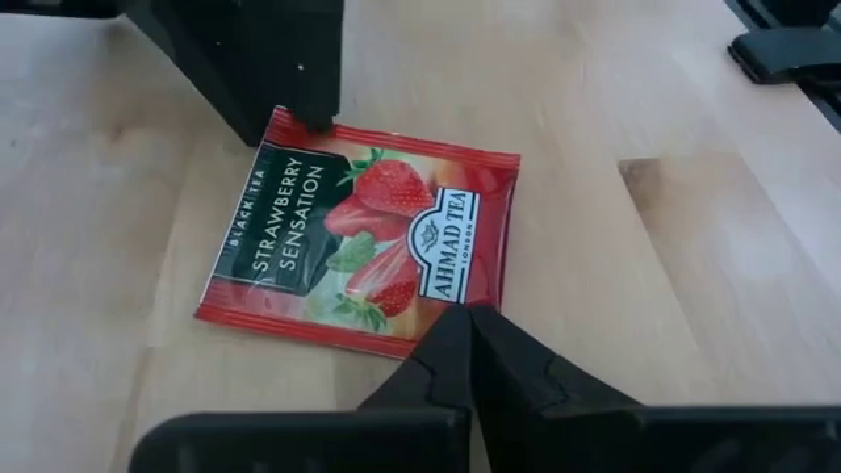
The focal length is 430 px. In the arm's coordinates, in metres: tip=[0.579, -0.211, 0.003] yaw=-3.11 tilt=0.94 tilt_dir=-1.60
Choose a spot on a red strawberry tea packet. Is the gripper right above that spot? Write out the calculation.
Red strawberry tea packet: pixel (362, 237)
Where the gripper would land: (463, 314)
Offset right in the image ≈ -0.026 m
Offset up in the image ≈ 0.019 m
Image right, in the arm's axes = (cos(yaw), sin(yaw)) = (cos(-3.11), sin(-3.11)) = (-1.000, -0.032)
Image up, in the arm's axes = (-sin(yaw), cos(yaw)) = (0.032, -1.000)
Move = offset right × image right + offset up × image up = -0.026 × (-1.000, -0.032) + 0.019 × (0.032, -1.000) = (0.027, -0.018) m
Target = tip + move = (0.579, -0.211) + (0.027, -0.018) = (0.606, -0.229) m
Distance to move = √(0.027² + (-0.018)²) = 0.032 m
Lined up (within 0.02 m)? 0.032 ≥ 0.02, so no
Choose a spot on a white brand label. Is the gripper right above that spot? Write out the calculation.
White brand label: pixel (448, 247)
Where the gripper would land: (463, 314)
Offset right in the image ≈ -0.003 m
Offset up in the image ≈ 0.016 m
Image right, in the arm's axes = (cos(yaw), sin(yaw)) = (cos(-3.11), sin(-3.11)) = (-1.000, -0.032)
Image up, in the arm's axes = (-sin(yaw), cos(yaw)) = (0.032, -1.000)
Move = offset right × image right + offset up × image up = -0.003 × (-1.000, -0.032) + 0.016 × (0.032, -1.000) = (0.004, -0.016) m
Target = tip + move = (0.579, -0.211) + (0.004, -0.016) = (0.583, -0.227) m
Distance to move = √(0.004² + (-0.016)²) = 0.016 m
Lined up (within 0.02 m)? 0.016 < 0.02, so yes
